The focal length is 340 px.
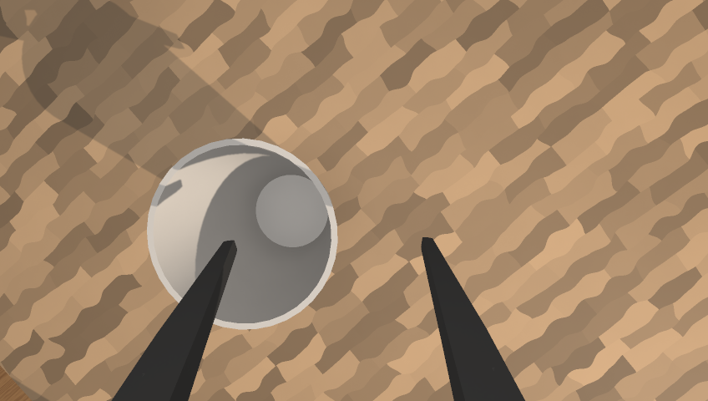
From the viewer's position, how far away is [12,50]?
0.268 meters

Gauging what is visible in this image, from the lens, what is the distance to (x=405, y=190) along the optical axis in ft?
0.872

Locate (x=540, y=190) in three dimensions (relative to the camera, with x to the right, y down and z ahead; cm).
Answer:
(14.5, -0.8, 26.2)

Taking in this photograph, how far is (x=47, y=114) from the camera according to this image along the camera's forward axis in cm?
27.1

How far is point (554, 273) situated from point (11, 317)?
17.82 inches

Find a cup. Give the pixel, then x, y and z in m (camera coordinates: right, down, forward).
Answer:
[249, 215], at (-0.080, 0.012, 0.256)

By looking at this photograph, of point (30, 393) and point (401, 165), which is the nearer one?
point (401, 165)

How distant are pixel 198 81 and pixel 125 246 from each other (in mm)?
147

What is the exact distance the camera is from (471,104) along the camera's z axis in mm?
259

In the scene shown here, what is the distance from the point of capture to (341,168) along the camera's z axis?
0.873 ft

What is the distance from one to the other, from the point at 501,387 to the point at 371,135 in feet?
0.658

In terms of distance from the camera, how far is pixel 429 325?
273 mm

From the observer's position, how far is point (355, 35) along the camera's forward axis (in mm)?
258

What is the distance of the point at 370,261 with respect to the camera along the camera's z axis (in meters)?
0.271

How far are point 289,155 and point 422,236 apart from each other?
0.149m

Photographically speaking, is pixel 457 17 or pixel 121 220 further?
pixel 121 220

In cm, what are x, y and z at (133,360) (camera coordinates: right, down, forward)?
(-18.7, 13.5, 28.5)
